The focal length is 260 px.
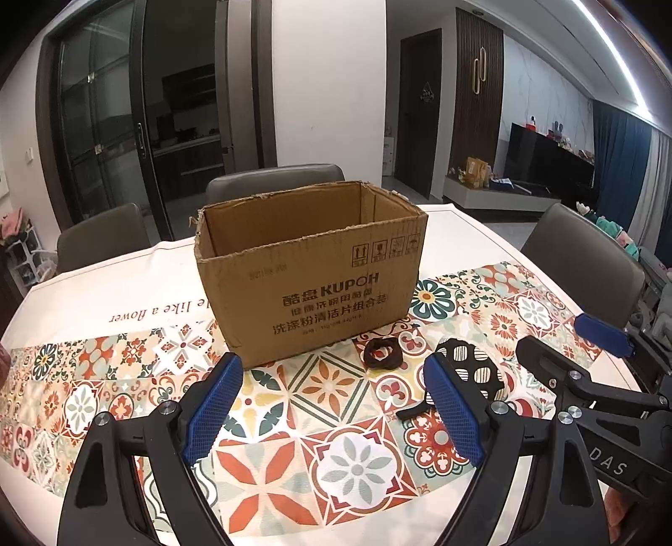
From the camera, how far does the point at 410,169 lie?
9.822 ft

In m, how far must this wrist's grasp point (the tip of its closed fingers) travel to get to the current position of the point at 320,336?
0.16

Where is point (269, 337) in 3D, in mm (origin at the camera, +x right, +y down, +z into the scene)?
(-66, 54, 260)

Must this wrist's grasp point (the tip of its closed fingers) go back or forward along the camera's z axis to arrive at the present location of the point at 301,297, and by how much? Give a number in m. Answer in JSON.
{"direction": "forward", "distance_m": 0.114}

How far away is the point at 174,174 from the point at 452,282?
3434mm

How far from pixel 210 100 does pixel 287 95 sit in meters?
2.43

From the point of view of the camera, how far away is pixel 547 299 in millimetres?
367

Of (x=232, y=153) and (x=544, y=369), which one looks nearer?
(x=544, y=369)

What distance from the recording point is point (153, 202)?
1.21 metres

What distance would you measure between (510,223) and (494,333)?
279.2 centimetres

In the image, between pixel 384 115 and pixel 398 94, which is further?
pixel 398 94

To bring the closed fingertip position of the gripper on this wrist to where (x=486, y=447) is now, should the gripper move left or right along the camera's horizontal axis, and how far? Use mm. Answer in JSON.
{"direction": "right", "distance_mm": 46}

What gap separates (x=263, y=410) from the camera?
0.24m

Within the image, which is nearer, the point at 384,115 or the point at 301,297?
the point at 301,297

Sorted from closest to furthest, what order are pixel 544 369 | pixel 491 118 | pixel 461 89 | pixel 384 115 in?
pixel 544 369 → pixel 384 115 → pixel 461 89 → pixel 491 118

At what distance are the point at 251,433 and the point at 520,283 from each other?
505 mm

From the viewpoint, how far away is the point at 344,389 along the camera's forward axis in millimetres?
265

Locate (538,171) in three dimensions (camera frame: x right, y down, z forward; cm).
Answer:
(257.4, -143.8, 223.3)

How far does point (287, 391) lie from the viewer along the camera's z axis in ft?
0.86

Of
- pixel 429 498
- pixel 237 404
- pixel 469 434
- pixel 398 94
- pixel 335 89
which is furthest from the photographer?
pixel 398 94

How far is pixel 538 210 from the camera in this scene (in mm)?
2321

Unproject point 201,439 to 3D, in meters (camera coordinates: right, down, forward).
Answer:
(-0.044, 0.051, 0.067)

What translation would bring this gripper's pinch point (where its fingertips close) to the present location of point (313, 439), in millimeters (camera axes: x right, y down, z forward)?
(-18, 115, 90)

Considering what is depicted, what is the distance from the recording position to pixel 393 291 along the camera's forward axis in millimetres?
296

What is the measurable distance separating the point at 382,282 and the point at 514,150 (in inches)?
121.06

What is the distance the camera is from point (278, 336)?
265 mm

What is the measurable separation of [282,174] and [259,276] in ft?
1.59
